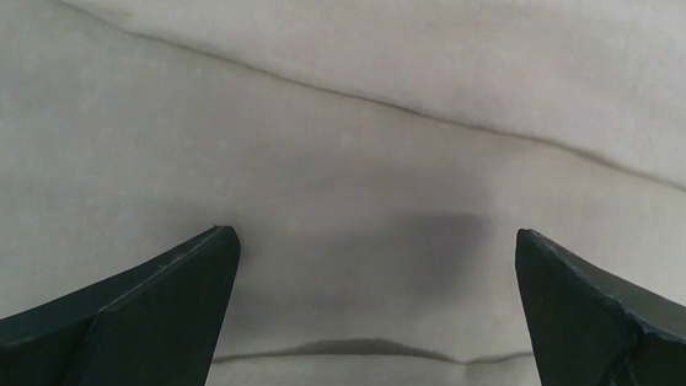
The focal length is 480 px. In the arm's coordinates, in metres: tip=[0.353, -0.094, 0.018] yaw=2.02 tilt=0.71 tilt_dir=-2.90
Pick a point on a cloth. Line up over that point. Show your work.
Cloth: pixel (529, 12)
Spot straight below the gripper: (370, 230)
Error right in the image ~ 0.052 m
Error up in the image ~ 0.071 m
Image right, in the arm's axes = (cos(yaw), sin(yaw)) = (cos(2.02), sin(2.02)) = (-0.434, 0.901)
Image up, in the arm's axes = (-sin(yaw), cos(yaw)) = (-0.901, -0.434)
Move = error right * image right + error up * image up = 0.052 * (-0.434, 0.901) + 0.071 * (-0.901, -0.434) = (-0.087, 0.016) m
Target = tip + move = (0.353, -0.094) + (-0.087, 0.016) = (0.266, -0.078) m
Length of the move = sqrt((-0.087)**2 + 0.016**2) = 0.088 m
Lined up already (within 0.02 m)? 0.088 >= 0.02, so no
